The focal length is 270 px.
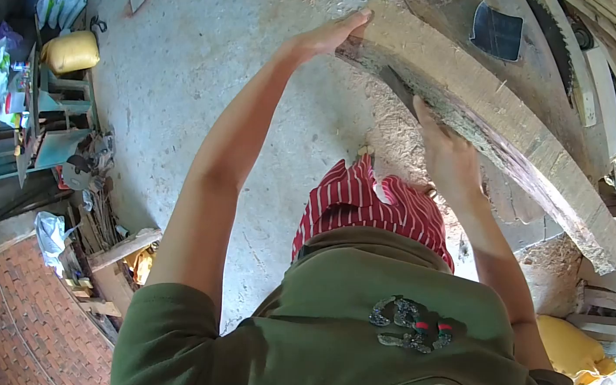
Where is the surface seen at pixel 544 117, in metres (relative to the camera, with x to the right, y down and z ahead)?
(0.424, -0.137, 0.330)

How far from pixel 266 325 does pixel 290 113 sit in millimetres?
1215

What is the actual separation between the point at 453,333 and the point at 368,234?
0.21 meters

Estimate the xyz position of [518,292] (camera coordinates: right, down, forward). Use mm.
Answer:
(282, 143, 264)

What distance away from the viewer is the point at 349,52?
1.204 ft

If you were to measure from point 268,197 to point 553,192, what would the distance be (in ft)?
4.05

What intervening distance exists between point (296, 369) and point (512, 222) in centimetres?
48.0

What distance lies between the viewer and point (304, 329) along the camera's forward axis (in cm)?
16.7

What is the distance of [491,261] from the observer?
29.0 cm

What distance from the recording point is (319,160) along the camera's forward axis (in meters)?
1.30

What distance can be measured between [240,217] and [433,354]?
4.697ft

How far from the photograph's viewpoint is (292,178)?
1345 millimetres

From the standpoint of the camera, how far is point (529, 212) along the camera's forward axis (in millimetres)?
374

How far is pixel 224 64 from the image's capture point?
1.31 m

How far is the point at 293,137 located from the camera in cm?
131.7

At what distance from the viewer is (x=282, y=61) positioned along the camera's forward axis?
0.32 m

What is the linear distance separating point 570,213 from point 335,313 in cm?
48.6

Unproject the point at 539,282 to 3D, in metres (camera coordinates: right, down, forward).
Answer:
(1.400, 0.584, 1.125)
